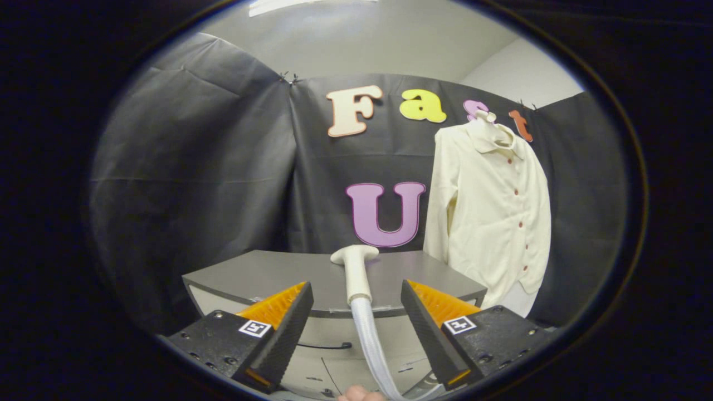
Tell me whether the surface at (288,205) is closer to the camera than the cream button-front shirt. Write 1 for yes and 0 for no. 0
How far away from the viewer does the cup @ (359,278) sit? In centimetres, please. I can't see the cup here.
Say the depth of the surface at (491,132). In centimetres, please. 40 cm.
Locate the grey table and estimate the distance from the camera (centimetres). (267,273), 31 cm
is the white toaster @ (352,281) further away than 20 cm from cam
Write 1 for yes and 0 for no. I can't find the white toaster in this picture.
